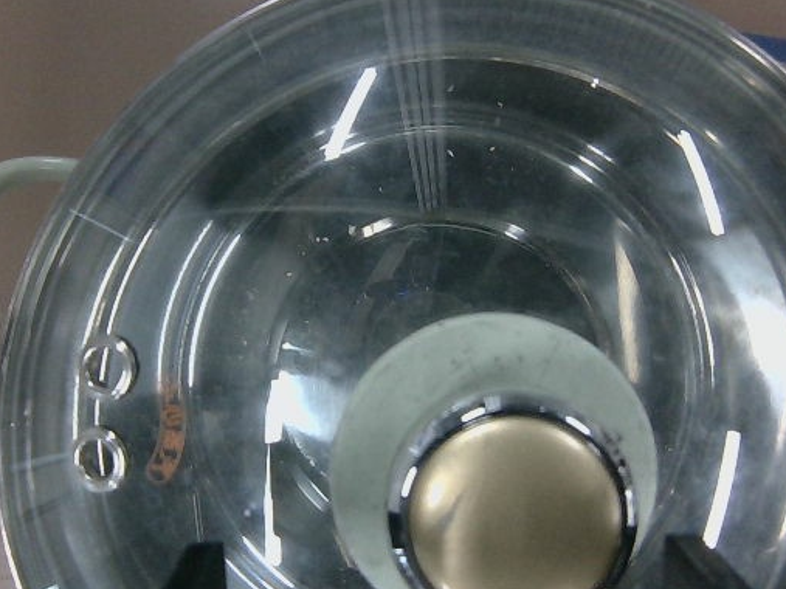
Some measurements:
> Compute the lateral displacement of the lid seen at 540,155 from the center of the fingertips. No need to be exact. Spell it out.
Four centimetres to the right
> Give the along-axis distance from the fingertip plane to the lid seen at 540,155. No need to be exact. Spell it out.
Ten centimetres
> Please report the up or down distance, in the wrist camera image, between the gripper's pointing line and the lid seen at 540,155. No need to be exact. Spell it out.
Nine centimetres up
